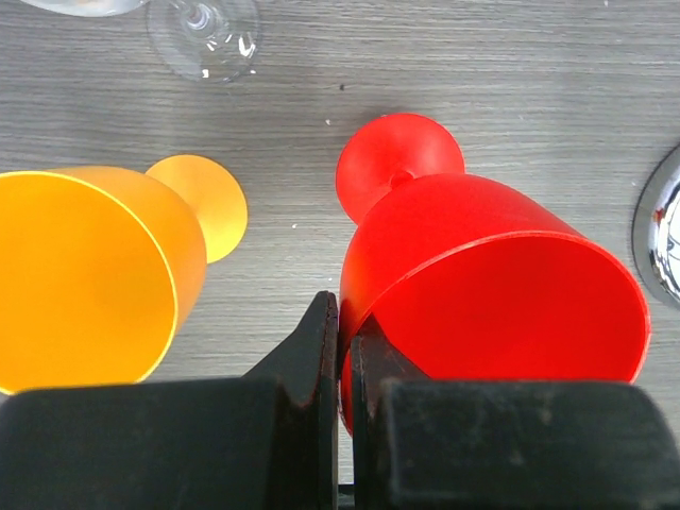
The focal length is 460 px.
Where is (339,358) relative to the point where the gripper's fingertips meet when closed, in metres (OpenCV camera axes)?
(-0.003, 0.006, -0.037)

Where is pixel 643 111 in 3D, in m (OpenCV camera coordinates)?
(0.207, -0.098, 0.303)

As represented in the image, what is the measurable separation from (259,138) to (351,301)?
0.21m

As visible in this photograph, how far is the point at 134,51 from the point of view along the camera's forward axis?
11.32 inches

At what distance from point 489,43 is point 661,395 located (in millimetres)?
311

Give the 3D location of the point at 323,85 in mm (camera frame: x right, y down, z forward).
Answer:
(-10, -109, 295)

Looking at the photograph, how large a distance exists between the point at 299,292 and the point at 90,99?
0.601 feet

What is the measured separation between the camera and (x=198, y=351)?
1.125ft

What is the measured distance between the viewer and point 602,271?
4.74 inches

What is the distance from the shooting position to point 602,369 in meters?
0.13

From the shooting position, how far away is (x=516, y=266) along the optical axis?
15.5 cm

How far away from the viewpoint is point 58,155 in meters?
0.30

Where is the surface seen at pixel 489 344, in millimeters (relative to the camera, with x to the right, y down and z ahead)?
(52, 31, 157)

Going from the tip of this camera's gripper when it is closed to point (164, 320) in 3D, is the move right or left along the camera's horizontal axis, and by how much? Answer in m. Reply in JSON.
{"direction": "left", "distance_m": 0.078}

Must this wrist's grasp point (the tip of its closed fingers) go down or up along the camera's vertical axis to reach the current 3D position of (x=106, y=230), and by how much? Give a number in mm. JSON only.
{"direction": "up", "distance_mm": 31}

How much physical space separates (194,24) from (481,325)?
0.810ft

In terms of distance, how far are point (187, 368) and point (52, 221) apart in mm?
173

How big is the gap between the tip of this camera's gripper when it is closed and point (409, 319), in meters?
0.03

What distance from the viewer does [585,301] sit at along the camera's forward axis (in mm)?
132

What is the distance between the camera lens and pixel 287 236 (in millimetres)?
321

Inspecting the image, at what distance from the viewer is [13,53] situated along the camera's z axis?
11.27 inches

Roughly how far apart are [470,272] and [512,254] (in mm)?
17

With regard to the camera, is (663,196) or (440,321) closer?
(440,321)

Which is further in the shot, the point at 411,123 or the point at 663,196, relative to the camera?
the point at 663,196

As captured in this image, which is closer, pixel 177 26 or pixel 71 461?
pixel 71 461

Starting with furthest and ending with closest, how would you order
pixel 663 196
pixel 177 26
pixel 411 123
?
pixel 663 196 → pixel 177 26 → pixel 411 123

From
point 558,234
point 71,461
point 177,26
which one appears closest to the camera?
point 71,461
